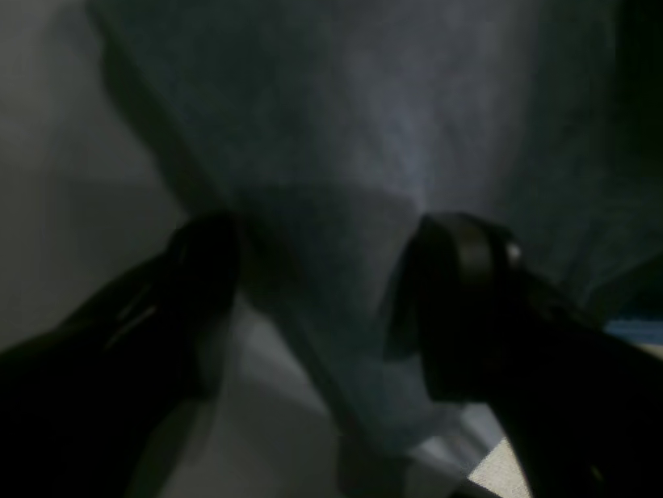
Query: Say the depth of the shirt near (380, 131).
Result: around 12cm
Query: Say the depth of point (300, 61).
Result: around 11cm
Query: Say the depth of point (86, 10).
Result: around 11cm
Query: Say the depth of point (273, 431).
Result: around 13cm
Query: Say the depth of point (361, 434).
Result: around 14cm
Query: Say the depth of point (94, 48).
Result: around 11cm
Query: Point (210, 41) closer than 20cm to the lens? (yes/no)
Result: yes
Query: Compute the depth of point (73, 18) in camera coordinates.
Result: around 11cm
